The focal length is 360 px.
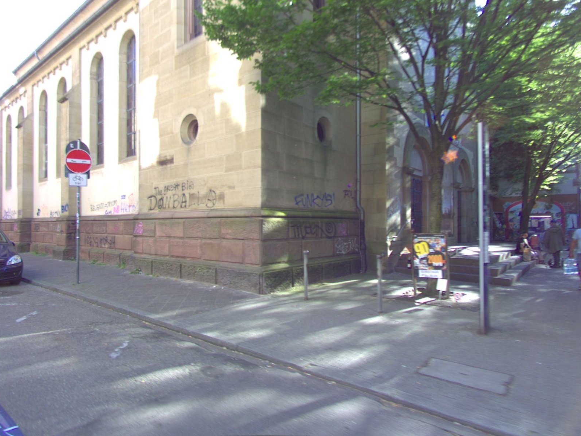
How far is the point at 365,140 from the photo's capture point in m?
10.9

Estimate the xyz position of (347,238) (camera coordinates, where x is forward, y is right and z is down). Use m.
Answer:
(10.13, 1.56, 0.54)

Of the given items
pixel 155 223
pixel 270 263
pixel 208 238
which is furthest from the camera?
pixel 155 223

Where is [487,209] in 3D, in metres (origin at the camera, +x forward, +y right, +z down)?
(5.01, 2.63, -0.11)

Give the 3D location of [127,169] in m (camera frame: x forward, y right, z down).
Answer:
(12.05, -5.58, -1.63)

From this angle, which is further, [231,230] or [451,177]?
[451,177]

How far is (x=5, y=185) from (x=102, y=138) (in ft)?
41.4

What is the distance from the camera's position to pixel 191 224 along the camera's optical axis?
8.80 m

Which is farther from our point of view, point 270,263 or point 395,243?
point 395,243

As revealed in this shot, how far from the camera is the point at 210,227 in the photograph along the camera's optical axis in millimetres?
8369

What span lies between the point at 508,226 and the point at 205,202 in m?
28.3

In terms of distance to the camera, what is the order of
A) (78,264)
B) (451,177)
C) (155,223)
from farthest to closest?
(451,177), (78,264), (155,223)

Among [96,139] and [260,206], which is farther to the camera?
[96,139]

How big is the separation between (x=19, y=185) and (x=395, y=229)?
18628 millimetres

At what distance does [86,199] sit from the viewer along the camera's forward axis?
14.0 metres

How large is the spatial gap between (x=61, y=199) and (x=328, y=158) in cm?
1149

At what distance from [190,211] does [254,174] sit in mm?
2359

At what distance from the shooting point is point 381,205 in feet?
34.5

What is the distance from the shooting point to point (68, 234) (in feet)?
45.3

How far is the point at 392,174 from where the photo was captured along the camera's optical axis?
10.7 metres

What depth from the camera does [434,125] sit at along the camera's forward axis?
7.31 metres

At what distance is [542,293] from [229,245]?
22.4 feet

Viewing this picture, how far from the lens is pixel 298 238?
830cm
